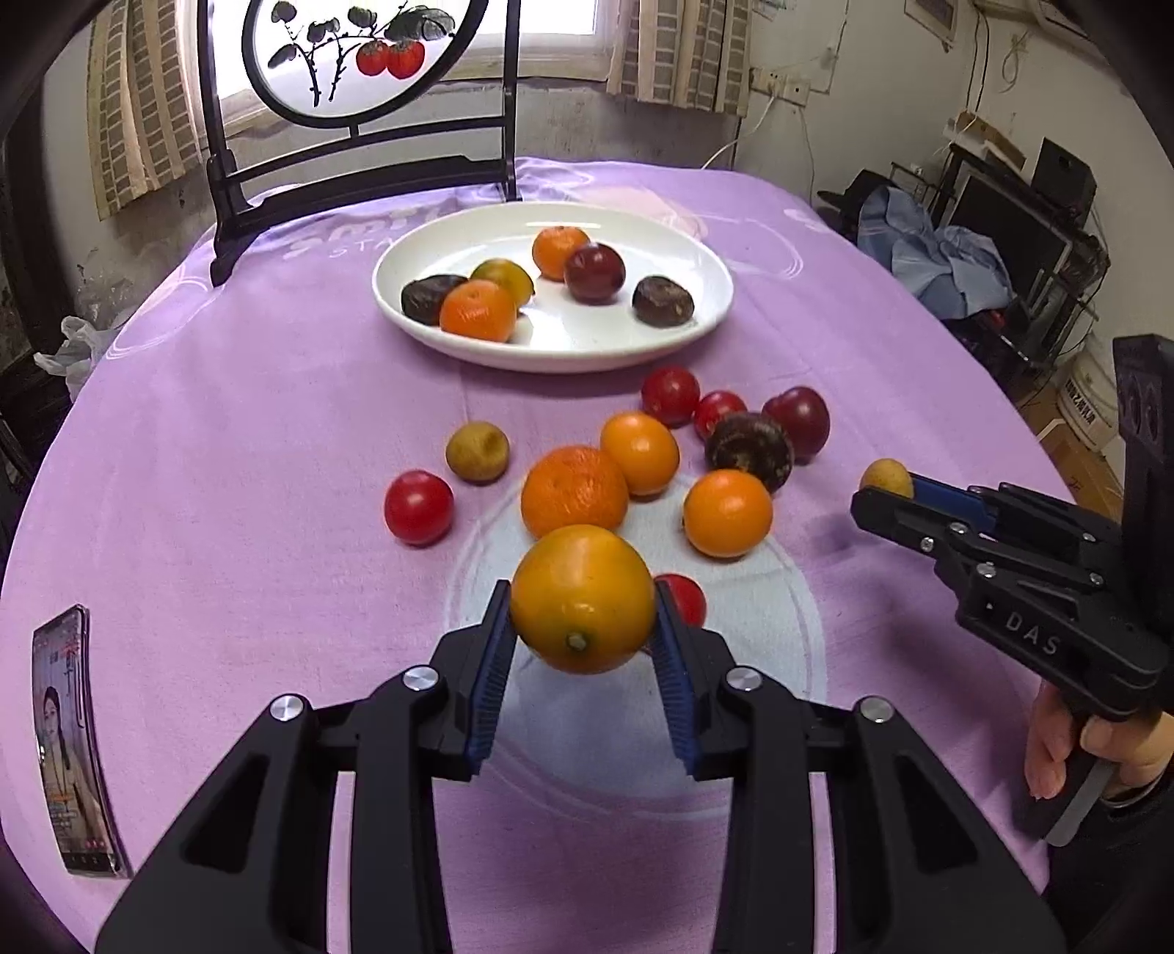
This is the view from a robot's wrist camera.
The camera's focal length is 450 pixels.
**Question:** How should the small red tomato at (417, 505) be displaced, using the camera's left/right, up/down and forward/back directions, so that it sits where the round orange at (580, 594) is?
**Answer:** 2.6 inches to the right, then 0.6 inches down, then 2.9 inches back

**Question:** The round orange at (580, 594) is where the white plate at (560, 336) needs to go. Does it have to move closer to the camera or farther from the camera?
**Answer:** closer

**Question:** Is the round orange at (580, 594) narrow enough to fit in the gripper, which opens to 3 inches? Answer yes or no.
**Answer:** yes

